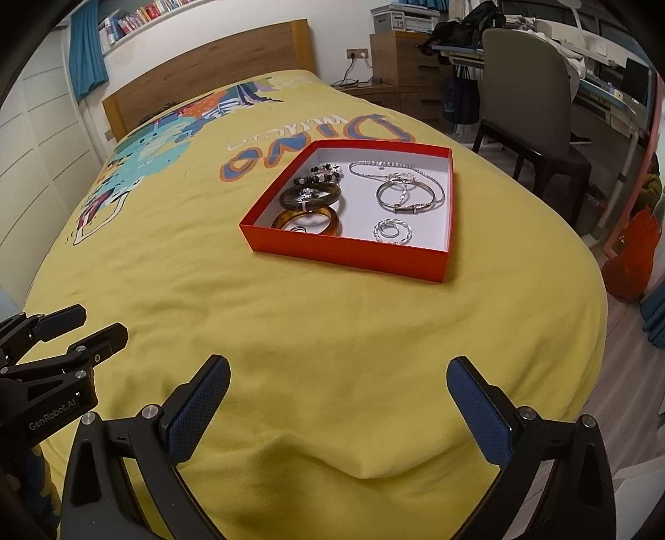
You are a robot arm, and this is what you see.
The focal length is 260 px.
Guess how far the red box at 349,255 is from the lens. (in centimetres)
approximately 21.9 centimetres
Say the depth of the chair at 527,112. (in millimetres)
approximately 540 millimetres
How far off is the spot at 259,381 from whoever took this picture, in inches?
approximately 6.6 inches
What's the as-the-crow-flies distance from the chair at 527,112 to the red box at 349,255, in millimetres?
approximately 899 millimetres
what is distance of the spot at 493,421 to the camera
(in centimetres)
approximately 6.2 centimetres
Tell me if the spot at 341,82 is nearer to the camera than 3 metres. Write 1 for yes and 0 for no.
1
